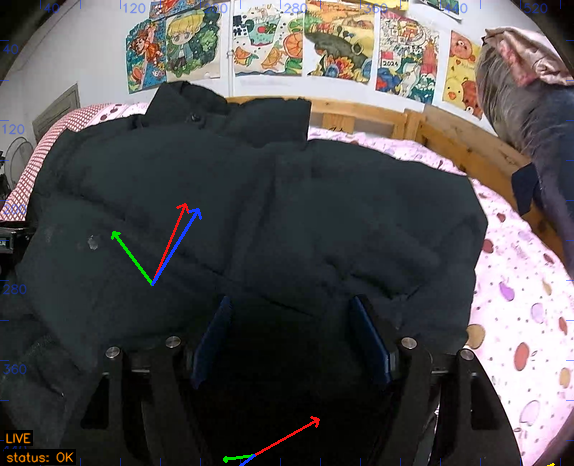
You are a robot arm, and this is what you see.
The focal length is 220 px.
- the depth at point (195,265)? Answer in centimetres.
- 11.1 cm.
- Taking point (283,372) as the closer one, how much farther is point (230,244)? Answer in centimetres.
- Looks like 2.9 cm.
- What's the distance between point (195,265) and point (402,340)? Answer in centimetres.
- Best guess: 10.5 cm.
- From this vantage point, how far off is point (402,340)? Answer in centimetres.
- I'd say 7.2 cm.
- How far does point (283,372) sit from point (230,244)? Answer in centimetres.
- Just about 7.0 cm.
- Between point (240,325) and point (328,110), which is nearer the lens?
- Should be point (240,325).
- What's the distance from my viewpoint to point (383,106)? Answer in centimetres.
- Looks like 70.5 cm.
